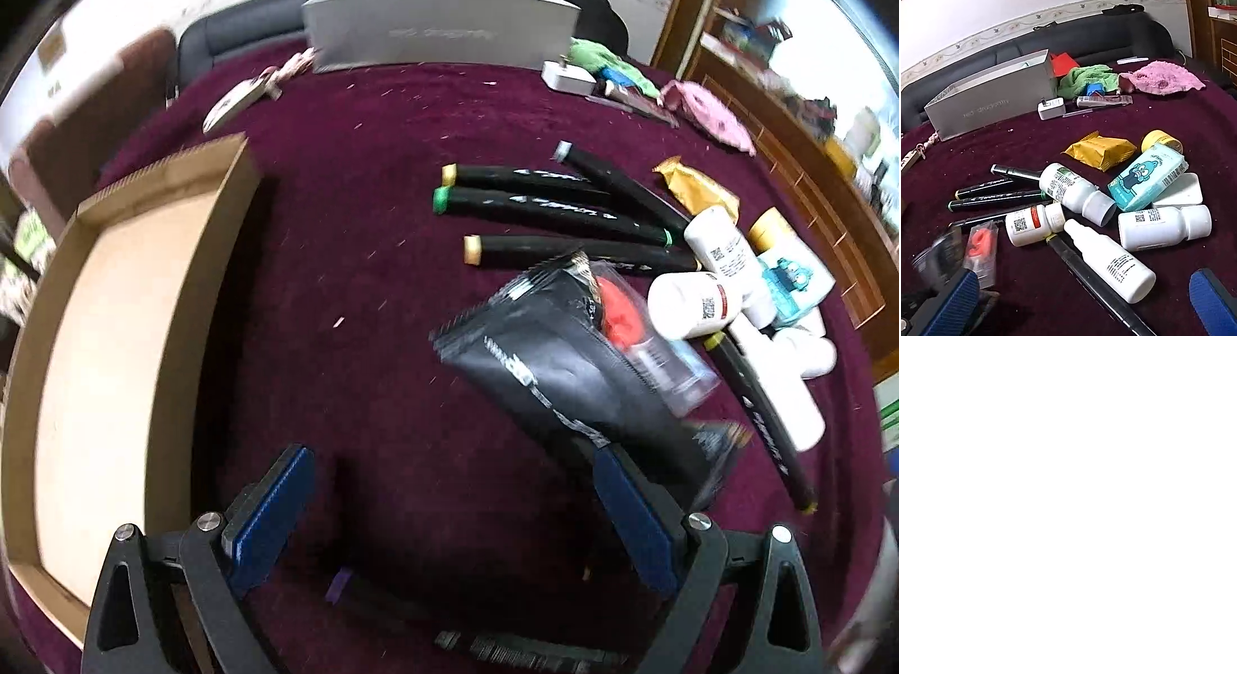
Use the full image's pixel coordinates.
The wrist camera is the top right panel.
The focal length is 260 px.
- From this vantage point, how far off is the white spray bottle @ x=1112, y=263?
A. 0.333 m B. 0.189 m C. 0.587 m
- B. 0.189 m
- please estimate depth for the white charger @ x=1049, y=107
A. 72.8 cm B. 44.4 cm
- B. 44.4 cm
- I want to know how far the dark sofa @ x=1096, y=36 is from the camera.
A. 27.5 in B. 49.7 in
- B. 49.7 in
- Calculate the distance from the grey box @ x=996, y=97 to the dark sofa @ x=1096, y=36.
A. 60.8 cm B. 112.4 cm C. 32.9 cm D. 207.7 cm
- B. 112.4 cm
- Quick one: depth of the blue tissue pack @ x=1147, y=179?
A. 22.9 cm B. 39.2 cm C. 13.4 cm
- A. 22.9 cm
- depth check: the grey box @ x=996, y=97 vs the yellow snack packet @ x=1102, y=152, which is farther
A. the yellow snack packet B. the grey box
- B. the grey box
